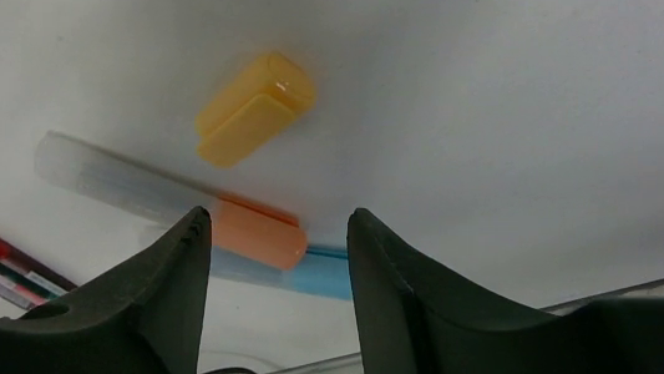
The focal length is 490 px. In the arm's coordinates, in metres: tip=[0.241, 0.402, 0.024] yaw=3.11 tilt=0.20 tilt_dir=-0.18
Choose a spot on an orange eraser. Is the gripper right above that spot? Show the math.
Orange eraser: pixel (272, 92)
Spot straight below the gripper: (298, 131)
Error right in the image ≈ -0.006 m
Error up in the image ≈ 0.029 m
Image right, in the arm's axes = (cos(yaw), sin(yaw)) = (cos(3.11), sin(3.11)) = (-1.000, 0.032)
Image up, in the arm's axes = (-sin(yaw), cos(yaw)) = (-0.032, -1.000)
Move = error right * image right + error up * image up = -0.006 * (-1.000, 0.032) + 0.029 * (-0.032, -1.000) = (0.005, -0.029) m
Goal = tip + move = (0.241, 0.402) + (0.005, -0.029) = (0.246, 0.373) m
Distance to move = sqrt(0.005^2 + (-0.029)^2) = 0.029 m
Lined up (within 0.02 m)? 0.029 >= 0.02, so no
